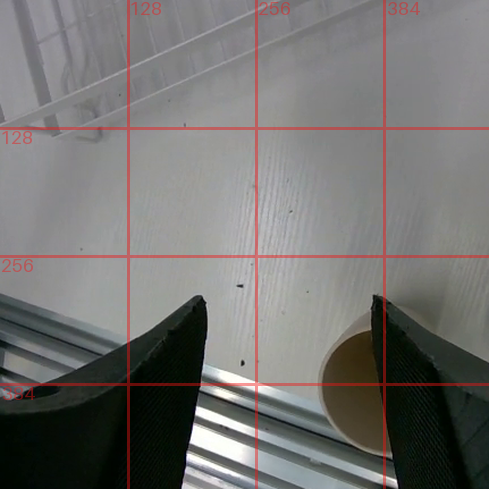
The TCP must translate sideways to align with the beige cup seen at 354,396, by 42 mm right.
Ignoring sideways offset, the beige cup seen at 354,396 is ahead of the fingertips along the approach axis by 30 mm.
